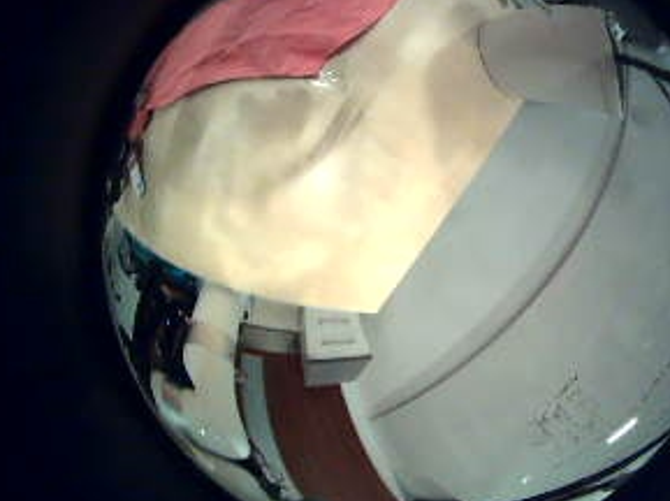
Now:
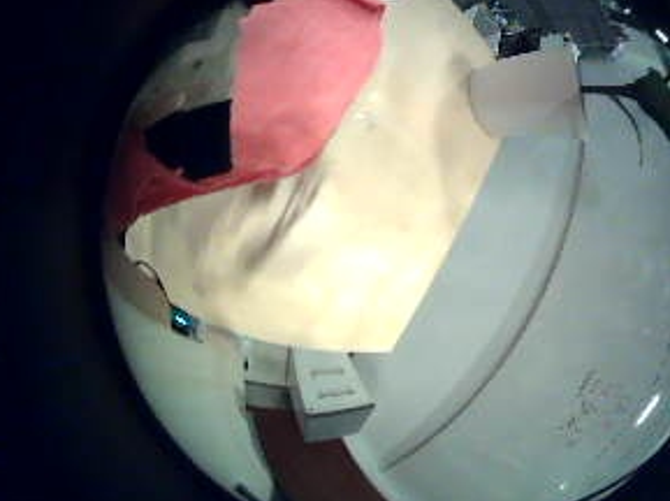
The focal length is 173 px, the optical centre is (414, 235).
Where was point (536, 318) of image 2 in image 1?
[536, 305]
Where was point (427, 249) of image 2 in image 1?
[416, 218]
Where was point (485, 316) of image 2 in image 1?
[486, 290]
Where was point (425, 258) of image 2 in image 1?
[413, 227]
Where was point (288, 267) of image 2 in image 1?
[271, 231]
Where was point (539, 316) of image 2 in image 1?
[539, 303]
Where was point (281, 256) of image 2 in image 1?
[264, 221]
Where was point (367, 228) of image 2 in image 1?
[345, 194]
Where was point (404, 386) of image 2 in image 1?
[401, 342]
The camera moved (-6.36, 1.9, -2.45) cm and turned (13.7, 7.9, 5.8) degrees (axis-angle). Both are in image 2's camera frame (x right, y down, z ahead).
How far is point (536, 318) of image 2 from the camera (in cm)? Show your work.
In image 1: (536, 305)
Lens distortion: too large to triangulate
Depth by eye ≈ 52.7 cm
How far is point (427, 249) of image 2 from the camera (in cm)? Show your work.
In image 1: (416, 218)
Lens distortion: small
Without the rotation = (416, 218) rotated by (-13.7, -7.9, -5.8) degrees = (392, 261)
Disparity in x = 392 − 427 = -35 px
Pixels from centre = 392 − 414 = -22 px
Depth = (focal length × move right − pixels from centre × move ahead) / disparity = (173 × (-6.36) − (-22) × (-2.45)) / (-35) = (-1100.28 − 53.9) / (-35) = -1154.18 / (-35) = 33.0 cm
